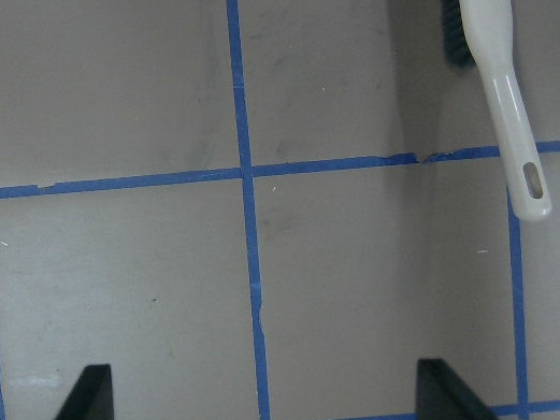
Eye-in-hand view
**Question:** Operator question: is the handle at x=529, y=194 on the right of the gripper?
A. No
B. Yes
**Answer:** B

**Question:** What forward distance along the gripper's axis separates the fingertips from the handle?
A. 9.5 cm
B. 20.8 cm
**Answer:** B

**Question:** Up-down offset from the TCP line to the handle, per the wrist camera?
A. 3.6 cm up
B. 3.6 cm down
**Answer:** A

